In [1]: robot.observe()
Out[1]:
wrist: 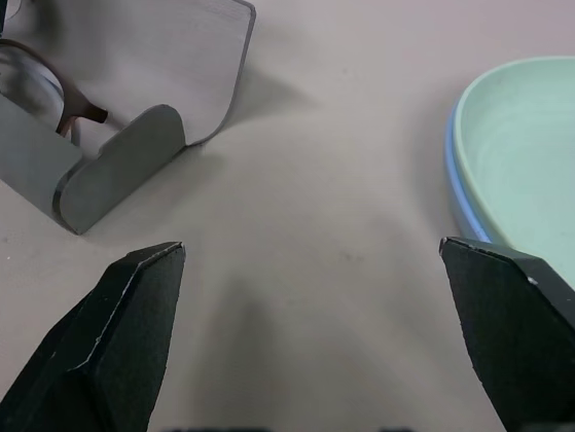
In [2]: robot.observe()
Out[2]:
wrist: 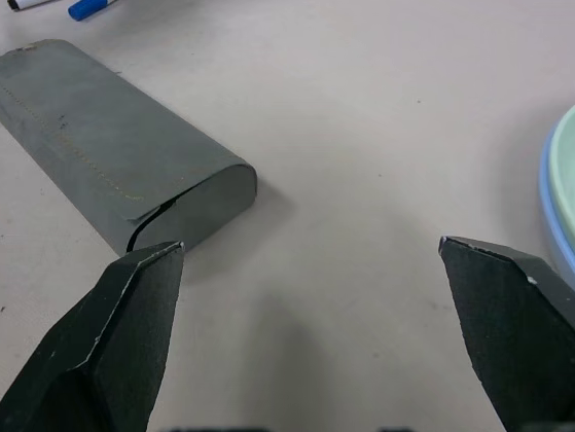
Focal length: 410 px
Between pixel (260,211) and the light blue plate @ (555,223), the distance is 10.1 centimetres.
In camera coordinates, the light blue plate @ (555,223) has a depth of 13.2 centimetres.
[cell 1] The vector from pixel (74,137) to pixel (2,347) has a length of 8.1 centimetres.
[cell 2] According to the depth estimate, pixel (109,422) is 6.1 centimetres from the camera.
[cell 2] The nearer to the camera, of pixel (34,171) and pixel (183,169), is pixel (183,169).
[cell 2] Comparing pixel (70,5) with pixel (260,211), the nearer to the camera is pixel (260,211).
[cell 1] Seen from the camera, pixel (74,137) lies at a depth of 15.5 centimetres.
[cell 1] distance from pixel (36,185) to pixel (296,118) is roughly 11.0 centimetres
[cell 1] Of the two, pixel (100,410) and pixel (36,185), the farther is pixel (36,185).
